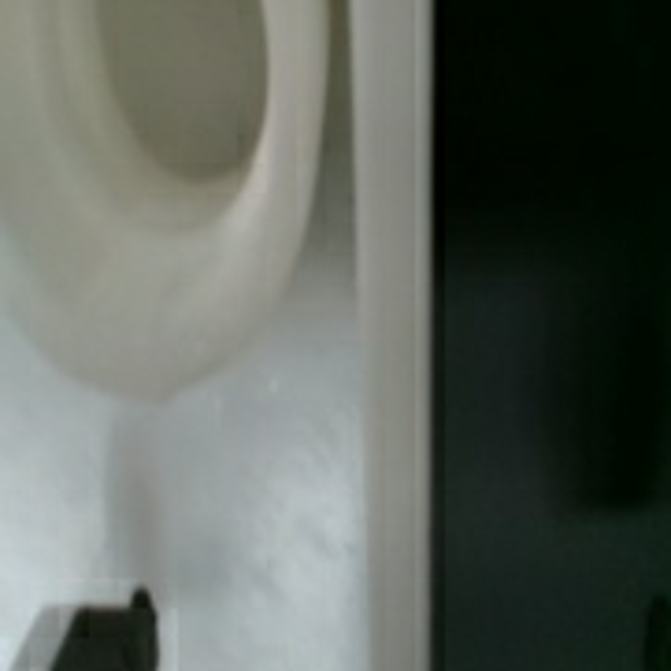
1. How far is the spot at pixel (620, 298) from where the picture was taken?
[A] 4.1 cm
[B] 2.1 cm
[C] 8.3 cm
C
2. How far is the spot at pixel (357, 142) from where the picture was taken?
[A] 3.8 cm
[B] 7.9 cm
B
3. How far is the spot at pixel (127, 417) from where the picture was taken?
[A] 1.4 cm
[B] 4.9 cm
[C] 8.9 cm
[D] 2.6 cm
C
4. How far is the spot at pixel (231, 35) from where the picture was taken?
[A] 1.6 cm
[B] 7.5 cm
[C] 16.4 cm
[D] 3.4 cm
B
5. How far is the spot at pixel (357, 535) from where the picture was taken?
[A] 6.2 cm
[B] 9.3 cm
B
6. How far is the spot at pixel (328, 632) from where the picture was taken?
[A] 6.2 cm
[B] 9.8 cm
B
